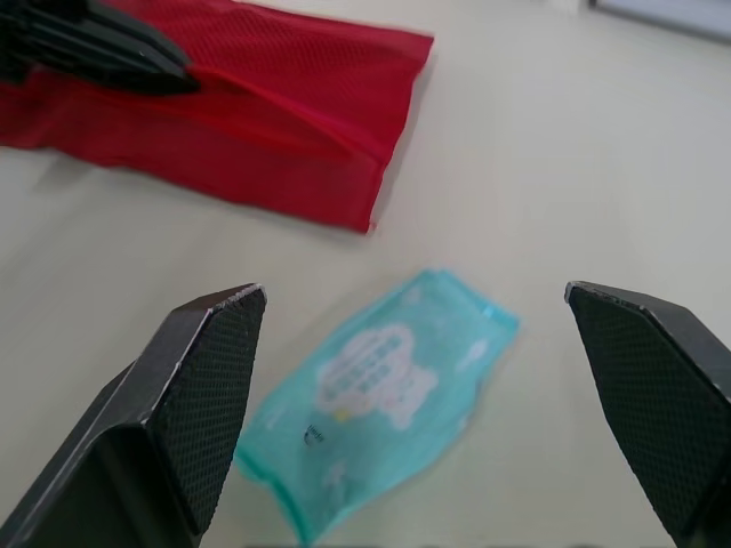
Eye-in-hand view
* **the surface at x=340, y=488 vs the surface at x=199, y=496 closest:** surface at x=199, y=496
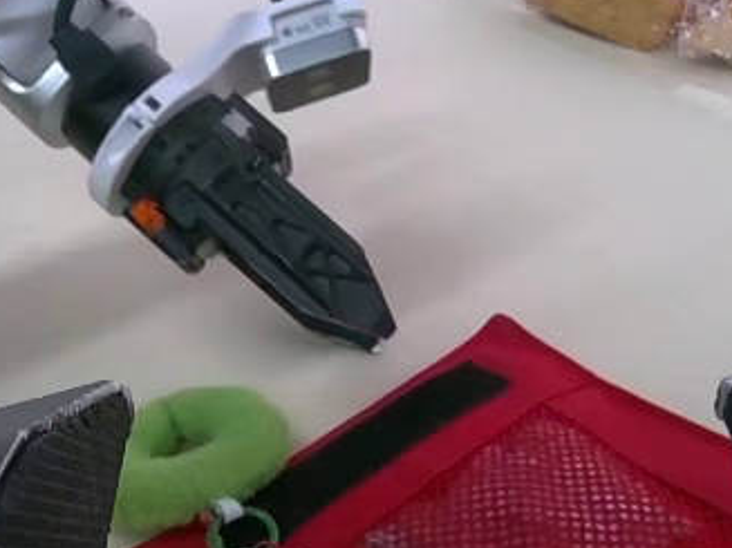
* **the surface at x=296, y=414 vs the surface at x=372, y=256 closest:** surface at x=296, y=414
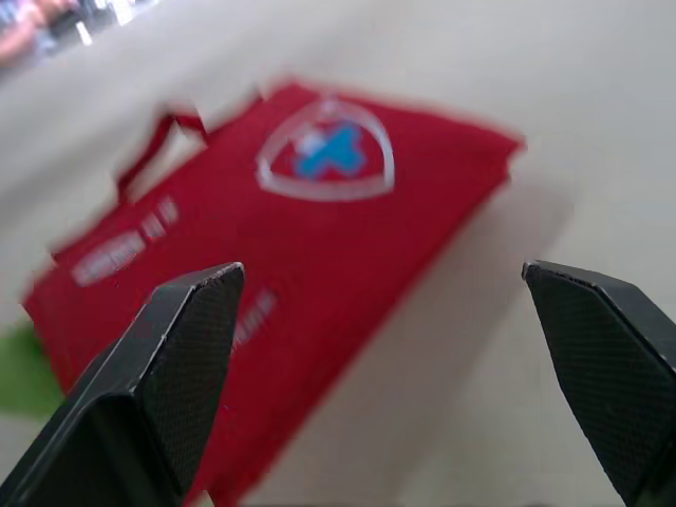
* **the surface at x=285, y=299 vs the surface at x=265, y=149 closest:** surface at x=285, y=299
